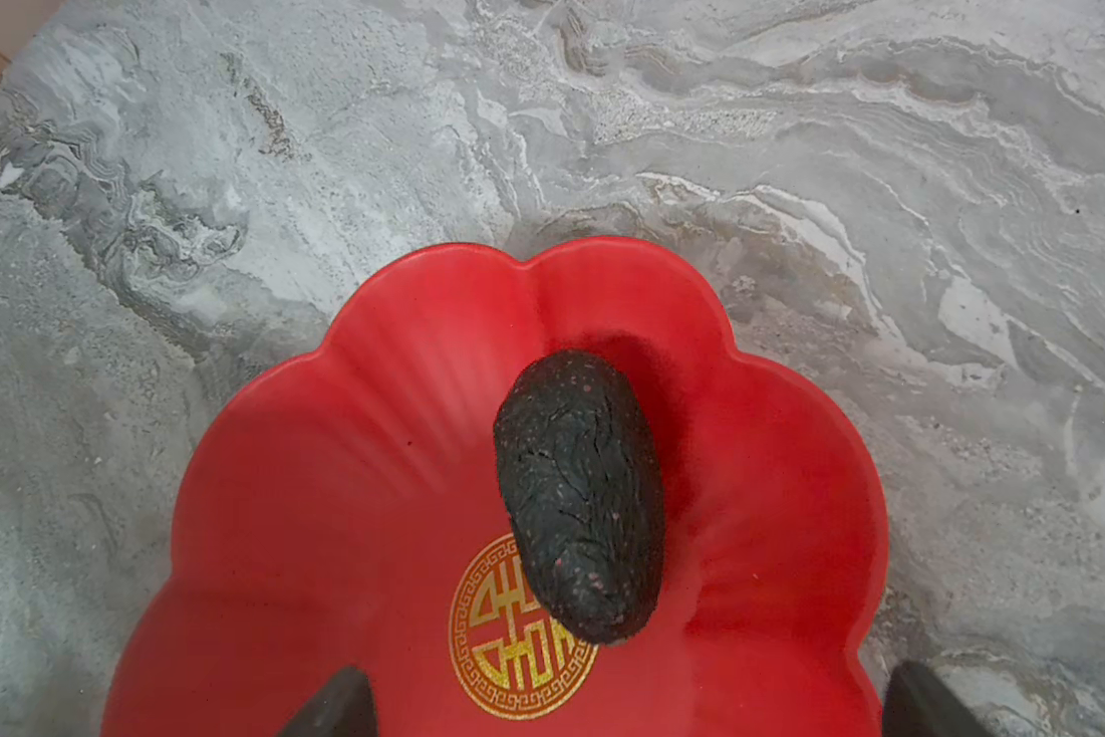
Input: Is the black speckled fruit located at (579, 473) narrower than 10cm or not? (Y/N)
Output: Y
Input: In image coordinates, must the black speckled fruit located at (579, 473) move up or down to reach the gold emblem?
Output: Down
